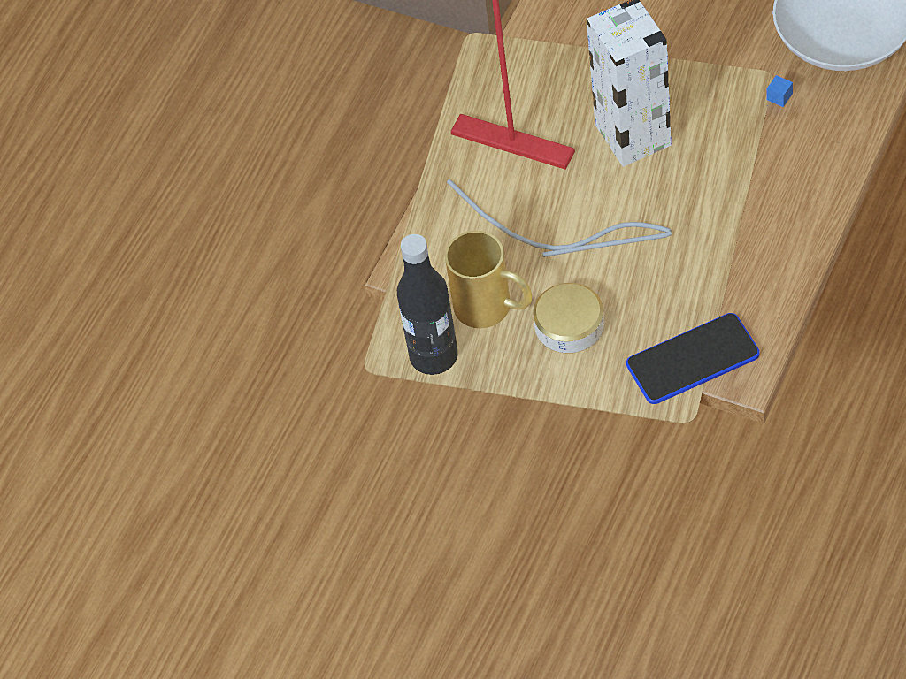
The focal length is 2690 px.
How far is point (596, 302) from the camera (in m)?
3.253
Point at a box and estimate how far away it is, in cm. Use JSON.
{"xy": [629, 81], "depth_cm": 327.2}
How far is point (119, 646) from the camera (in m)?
3.866
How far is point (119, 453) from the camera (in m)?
4.045
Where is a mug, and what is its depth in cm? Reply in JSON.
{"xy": [481, 279], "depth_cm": 320.4}
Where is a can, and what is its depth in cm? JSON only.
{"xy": [568, 317], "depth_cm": 324.5}
